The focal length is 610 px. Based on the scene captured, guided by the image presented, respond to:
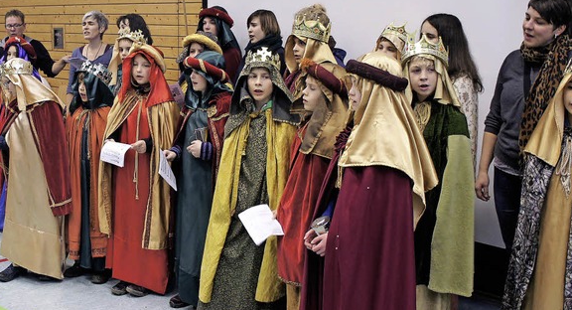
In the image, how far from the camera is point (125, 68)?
13.2ft

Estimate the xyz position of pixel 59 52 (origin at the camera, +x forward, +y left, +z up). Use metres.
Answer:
(8.19, 3.03, 1.37)

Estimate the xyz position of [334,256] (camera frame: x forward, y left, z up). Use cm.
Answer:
(237, -19, -40)

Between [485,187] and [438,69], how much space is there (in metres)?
0.78

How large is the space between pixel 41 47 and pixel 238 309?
430cm

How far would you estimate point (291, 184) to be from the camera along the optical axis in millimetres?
3110

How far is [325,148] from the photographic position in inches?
115

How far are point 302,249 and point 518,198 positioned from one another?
127 cm

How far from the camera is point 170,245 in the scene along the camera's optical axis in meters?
4.07

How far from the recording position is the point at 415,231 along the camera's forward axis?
2984mm

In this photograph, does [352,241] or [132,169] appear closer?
[352,241]

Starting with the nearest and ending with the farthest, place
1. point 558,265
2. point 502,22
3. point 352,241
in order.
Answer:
1. point 352,241
2. point 558,265
3. point 502,22

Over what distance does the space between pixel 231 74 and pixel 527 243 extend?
9.92 feet

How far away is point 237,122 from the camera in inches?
135

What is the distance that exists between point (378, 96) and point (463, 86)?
54.2 inches

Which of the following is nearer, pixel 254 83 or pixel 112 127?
pixel 254 83

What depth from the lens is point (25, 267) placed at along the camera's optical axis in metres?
4.43

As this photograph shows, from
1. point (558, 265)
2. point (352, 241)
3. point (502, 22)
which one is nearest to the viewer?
point (352, 241)

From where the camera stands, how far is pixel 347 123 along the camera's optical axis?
2.62 meters

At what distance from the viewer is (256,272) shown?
3.41 m

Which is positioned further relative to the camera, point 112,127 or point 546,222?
point 112,127

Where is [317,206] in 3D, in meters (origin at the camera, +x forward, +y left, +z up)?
(2.69, -0.14, -0.23)

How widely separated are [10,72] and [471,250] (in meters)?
3.24
